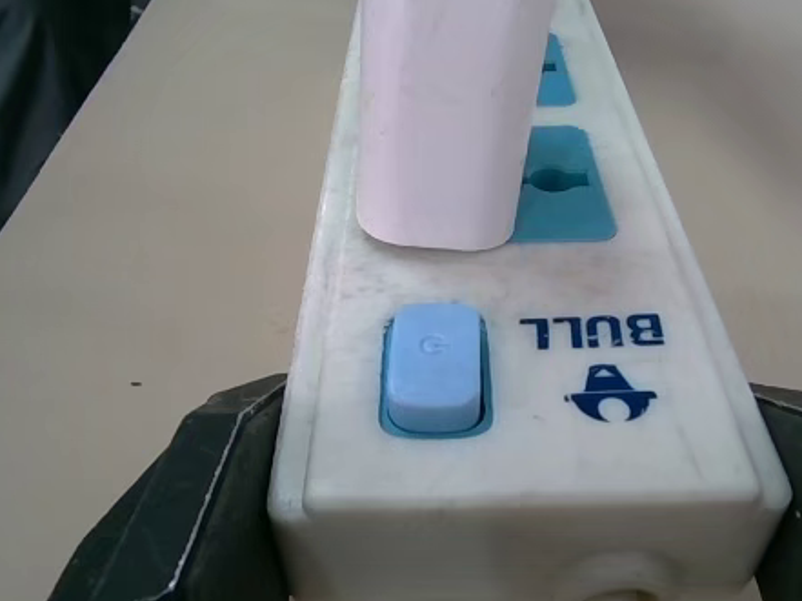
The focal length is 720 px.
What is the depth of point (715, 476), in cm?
7.4
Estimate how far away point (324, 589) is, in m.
0.08
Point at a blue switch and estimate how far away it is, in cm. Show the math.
Position in the image: (430, 370)
Edges: (382, 369), (486, 369)
Size in the image = 486 - 382 = 104 px
True size ≈ 1.1 cm
Depth = focal length · true size / size in the image = 720 · 1.1 / 104 = 7.6 cm
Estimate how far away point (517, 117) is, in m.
0.09
